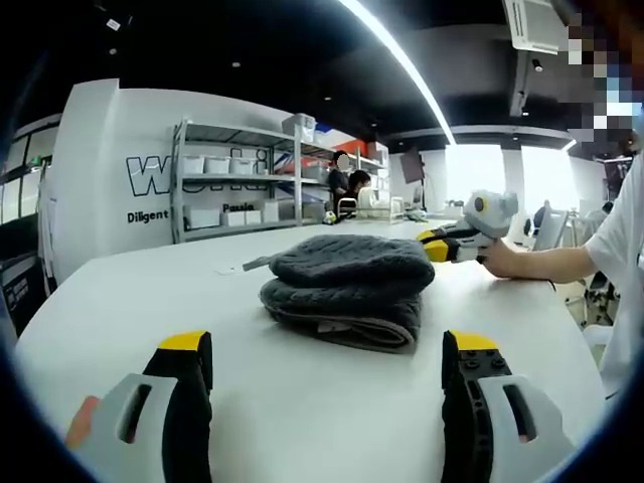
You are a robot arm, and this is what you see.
Q: Of the point at column 457, row 326 and the point at column 218, row 145, which lies nearer to the camera?
A: the point at column 457, row 326
Q: What's the camera's distance to the point at column 179, row 114?
A: 73.0 inches
Q: Give an estimate of the distance between the point at column 203, row 122 and the point at column 457, row 326.
A: 94.7 inches
Q: From where this photo was taken, how far away is the point at column 480, row 299?
A: 9.7 inches
Q: Distance of the point at column 480, row 299 relative to the point at column 393, row 378?
A: 8.3 inches
Q: If I drew a straight line from the point at column 218, row 145 to the point at column 215, row 389, how long would it be?
A: 116.1 inches
